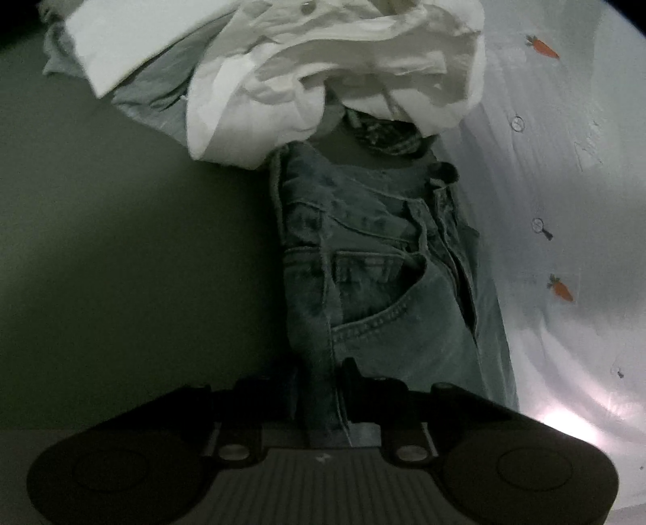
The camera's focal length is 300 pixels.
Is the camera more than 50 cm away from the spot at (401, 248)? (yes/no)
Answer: No
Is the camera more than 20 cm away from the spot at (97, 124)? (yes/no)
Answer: No
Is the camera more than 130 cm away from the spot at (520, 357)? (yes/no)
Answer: No
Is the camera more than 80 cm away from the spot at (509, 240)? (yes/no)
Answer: No
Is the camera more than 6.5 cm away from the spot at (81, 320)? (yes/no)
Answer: Yes
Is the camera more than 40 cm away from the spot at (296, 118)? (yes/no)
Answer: No
